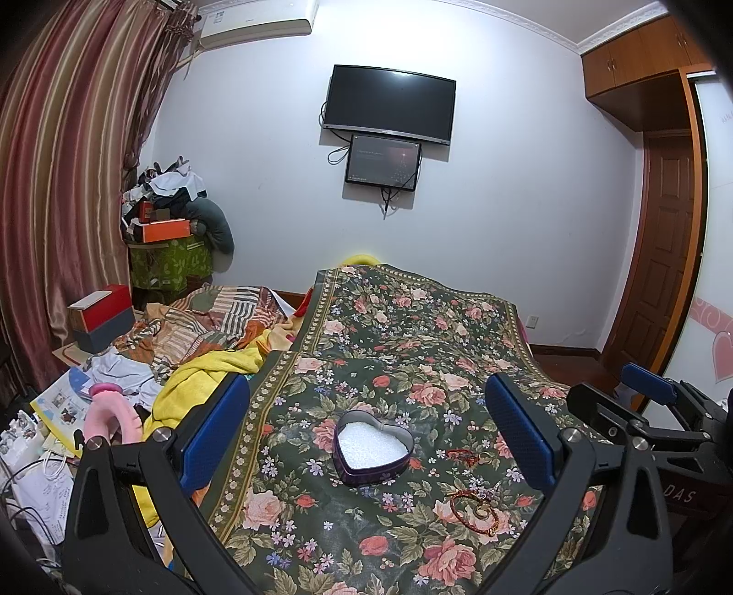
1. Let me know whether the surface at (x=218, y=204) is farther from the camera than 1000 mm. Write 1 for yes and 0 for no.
1
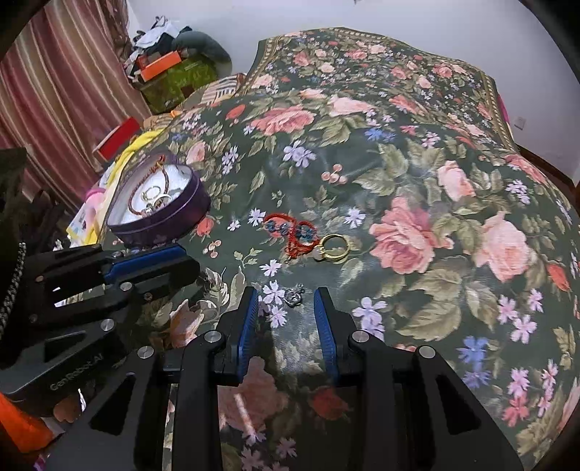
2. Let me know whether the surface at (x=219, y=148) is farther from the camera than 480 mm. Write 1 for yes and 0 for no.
0
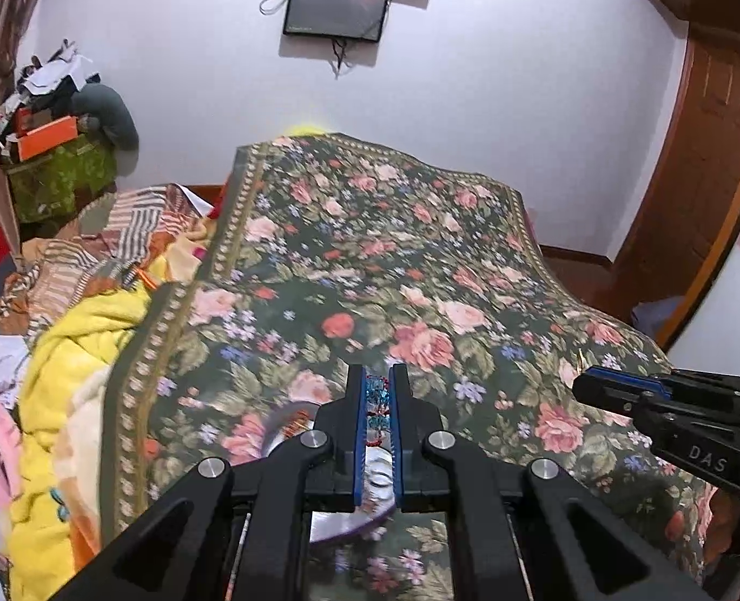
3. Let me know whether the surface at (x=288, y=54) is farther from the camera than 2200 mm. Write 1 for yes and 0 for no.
0
